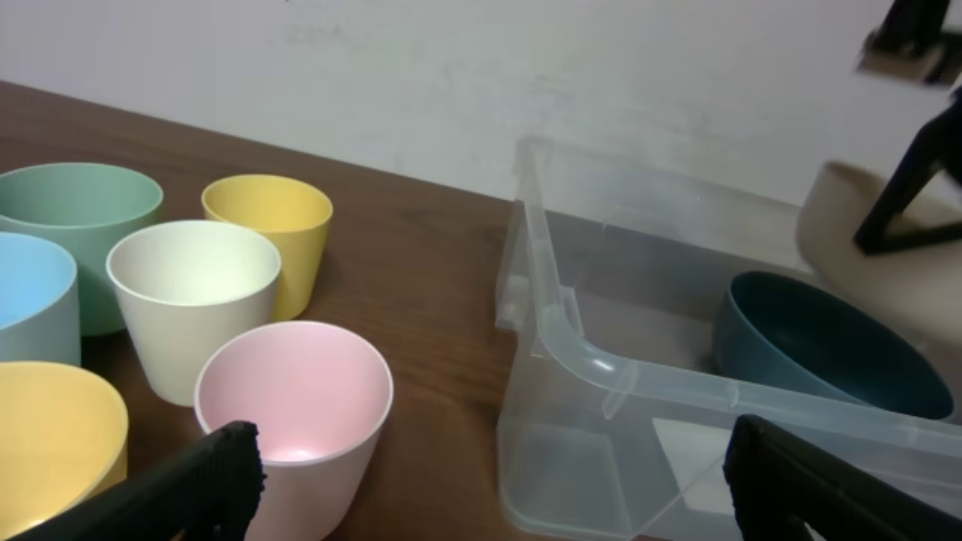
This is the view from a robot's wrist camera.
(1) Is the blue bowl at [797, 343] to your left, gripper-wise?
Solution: no
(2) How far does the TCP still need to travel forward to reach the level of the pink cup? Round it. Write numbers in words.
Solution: twelve centimetres
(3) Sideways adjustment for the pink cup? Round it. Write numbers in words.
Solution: left: nine centimetres
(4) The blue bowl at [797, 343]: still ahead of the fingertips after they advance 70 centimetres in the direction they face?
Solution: no
